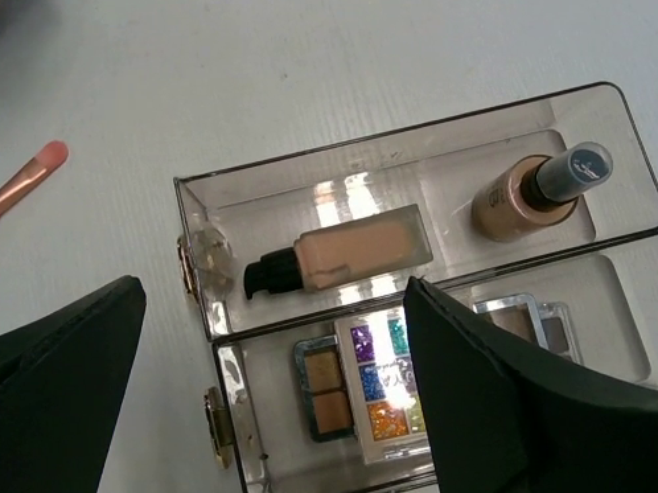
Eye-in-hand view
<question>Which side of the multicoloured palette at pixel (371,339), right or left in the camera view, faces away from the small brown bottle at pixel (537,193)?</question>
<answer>left</answer>
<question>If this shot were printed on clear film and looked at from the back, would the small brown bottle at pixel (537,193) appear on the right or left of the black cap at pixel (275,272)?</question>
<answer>left</answer>
